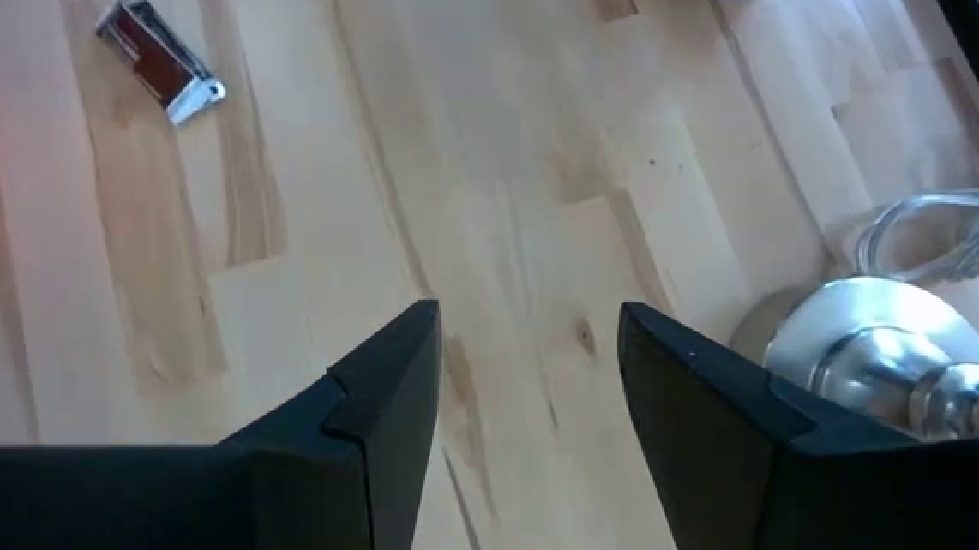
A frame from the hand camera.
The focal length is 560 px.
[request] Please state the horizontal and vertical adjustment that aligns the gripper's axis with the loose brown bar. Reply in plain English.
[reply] The sideways and vertical offset from the gripper's axis to the loose brown bar is 7.1 in to the left and 1.6 in up.
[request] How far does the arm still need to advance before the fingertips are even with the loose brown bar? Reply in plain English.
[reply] Measured along the approach axis, the fingertips are short of the loose brown bar by 7.9 in.
